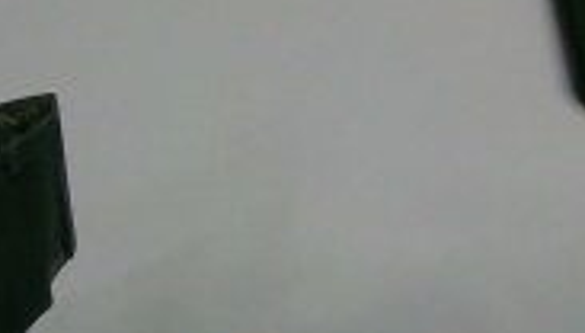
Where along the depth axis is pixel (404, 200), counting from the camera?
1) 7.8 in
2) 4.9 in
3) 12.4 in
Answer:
1) 7.8 in
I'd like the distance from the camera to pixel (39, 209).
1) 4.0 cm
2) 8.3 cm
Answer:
2) 8.3 cm
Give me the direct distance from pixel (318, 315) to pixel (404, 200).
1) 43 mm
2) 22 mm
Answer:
1) 43 mm
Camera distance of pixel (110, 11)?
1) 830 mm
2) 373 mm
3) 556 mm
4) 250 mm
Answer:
4) 250 mm
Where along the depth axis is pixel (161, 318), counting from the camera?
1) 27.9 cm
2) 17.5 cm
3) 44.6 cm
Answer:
2) 17.5 cm
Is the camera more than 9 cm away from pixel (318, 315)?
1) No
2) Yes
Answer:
2) Yes
